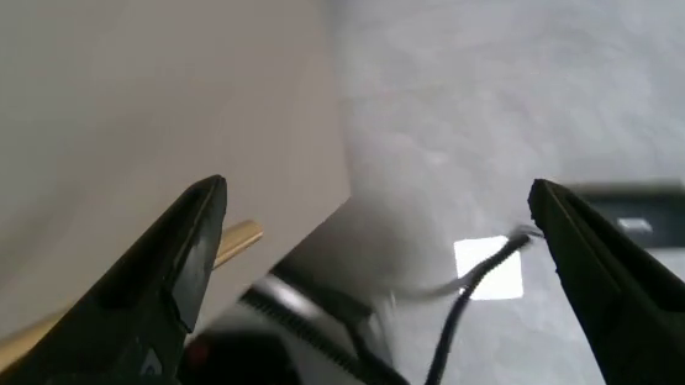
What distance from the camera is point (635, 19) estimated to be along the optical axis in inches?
23.77

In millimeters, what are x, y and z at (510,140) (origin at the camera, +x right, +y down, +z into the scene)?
(280, -87, 663)

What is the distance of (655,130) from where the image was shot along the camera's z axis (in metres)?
0.61

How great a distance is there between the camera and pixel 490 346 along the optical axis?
2.383 feet

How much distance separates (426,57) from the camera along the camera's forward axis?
26.59 inches

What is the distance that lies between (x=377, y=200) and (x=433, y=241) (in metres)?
0.12

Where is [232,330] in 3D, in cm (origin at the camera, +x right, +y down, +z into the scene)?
(-15.3, 19.3, 56.3)

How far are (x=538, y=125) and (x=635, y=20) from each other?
0.20 meters

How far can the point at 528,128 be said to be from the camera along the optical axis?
65.5cm

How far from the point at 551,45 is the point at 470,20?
13.3 centimetres

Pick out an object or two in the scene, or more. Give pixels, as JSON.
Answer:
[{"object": "gold handle", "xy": [236, 240]}]

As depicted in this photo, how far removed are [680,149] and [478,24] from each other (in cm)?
37.0

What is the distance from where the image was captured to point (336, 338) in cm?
53.1

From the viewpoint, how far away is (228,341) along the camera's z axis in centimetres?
56.2

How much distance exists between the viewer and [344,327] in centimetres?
53.7
